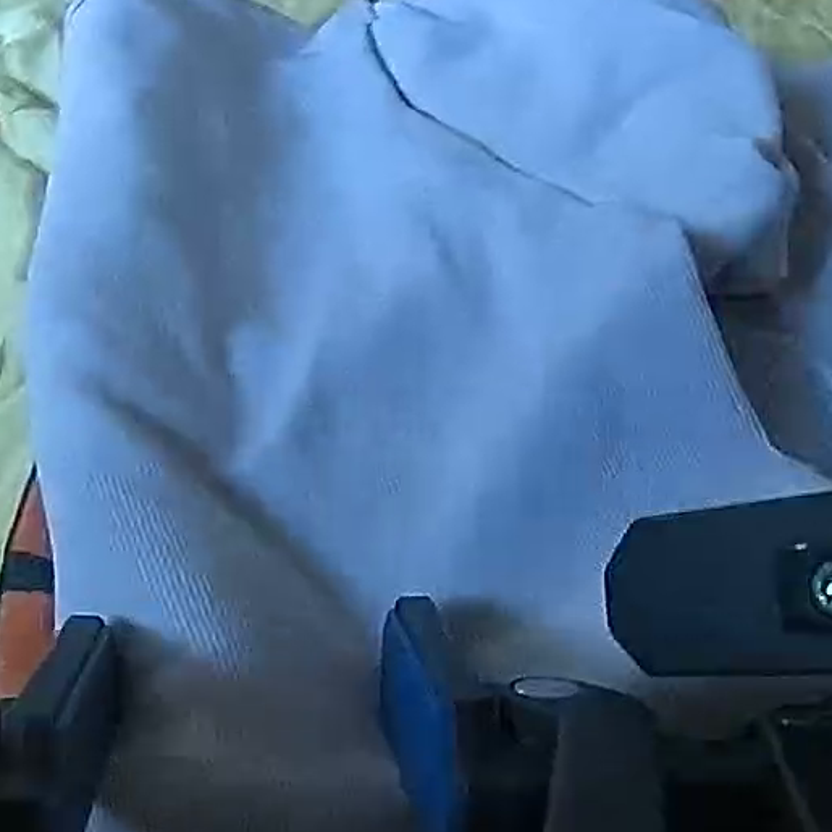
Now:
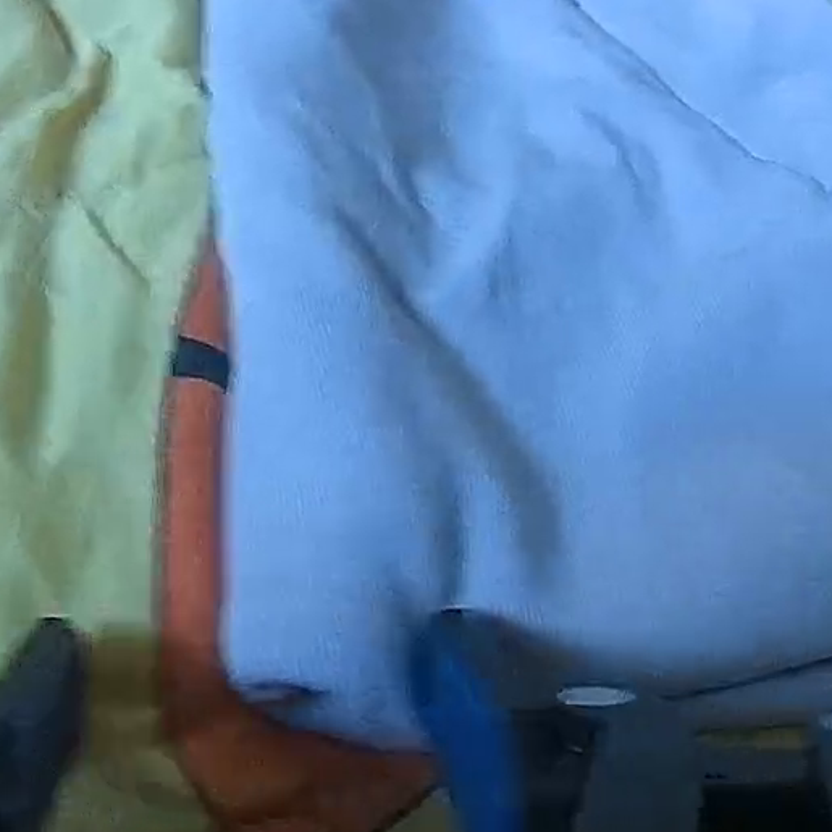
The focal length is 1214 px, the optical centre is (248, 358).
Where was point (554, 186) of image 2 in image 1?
[373, 304]
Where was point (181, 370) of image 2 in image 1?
[8, 583]
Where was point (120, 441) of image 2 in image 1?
out of view
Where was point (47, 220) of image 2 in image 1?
out of view
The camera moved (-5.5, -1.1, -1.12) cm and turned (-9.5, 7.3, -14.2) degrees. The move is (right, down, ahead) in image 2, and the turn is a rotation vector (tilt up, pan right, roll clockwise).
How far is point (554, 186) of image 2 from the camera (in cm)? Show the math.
Match in image 1: (373, 304)
Lens distortion: too large to triangulate
Depth by eye ≈ 21.5 cm
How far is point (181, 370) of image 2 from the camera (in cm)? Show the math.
Match in image 1: (8, 583)
Lens distortion: small
With the camera's turn undone = (8, 583) rotated by (9.5, -7.3, 14.2) degrees = (-177, 299)
Parallax in x = -177 − 181 = -358 px
Pixels from centre = -177 − 248 = -425 px
Depth = (focal length × move right − pixels from centre × move ahead) ÷ parallax = (1214 × (-5.5) − (-425) × (-1.12)) ÷ (-358) = (-6677 − 476) ÷ (-358) = -7153 ÷ (-358) = 20.0 cm
